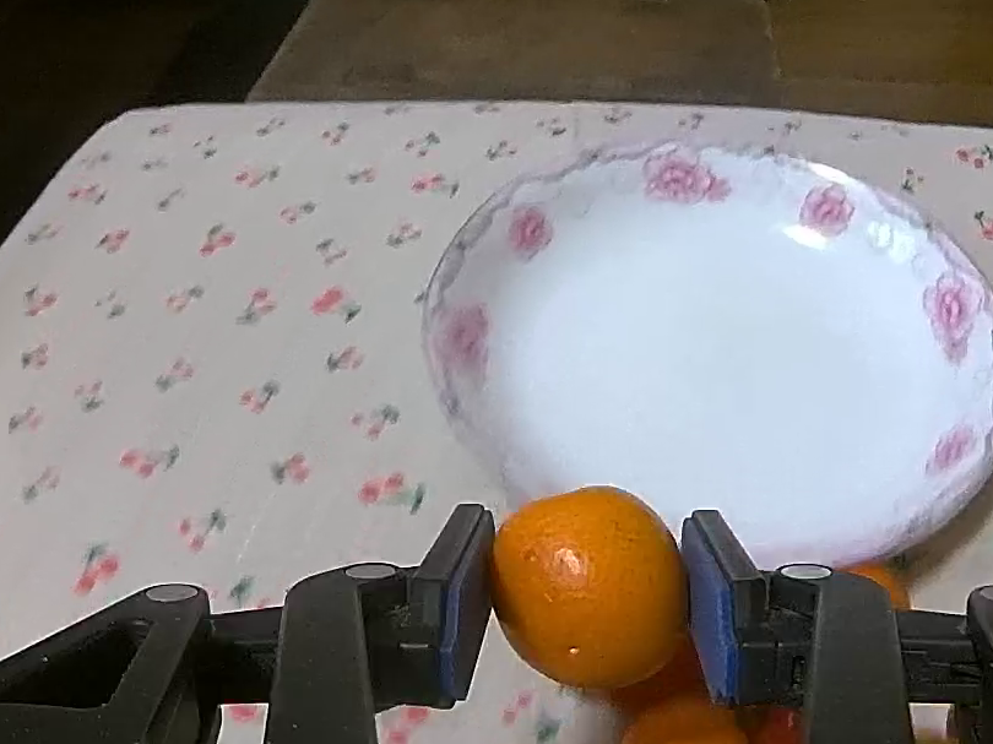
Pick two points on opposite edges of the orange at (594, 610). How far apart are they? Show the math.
Real size ≈ 3.2 cm
Endpoints: (563, 494), (615, 687)
Size in pixels = √((615 - 563)² + (687 - 494)²) = 200 px
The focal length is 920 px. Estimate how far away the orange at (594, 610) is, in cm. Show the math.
Distance = focal length · real size / size in pixels = 920 · 3.2 / 200 = 14.7 cm
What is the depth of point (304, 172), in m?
0.381
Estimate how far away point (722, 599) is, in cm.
11.4
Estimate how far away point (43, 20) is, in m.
0.435
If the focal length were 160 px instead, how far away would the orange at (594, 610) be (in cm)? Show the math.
Distance = focal length · real size / size in pixels = 160 · 3.2 / 200 = 2.6 cm
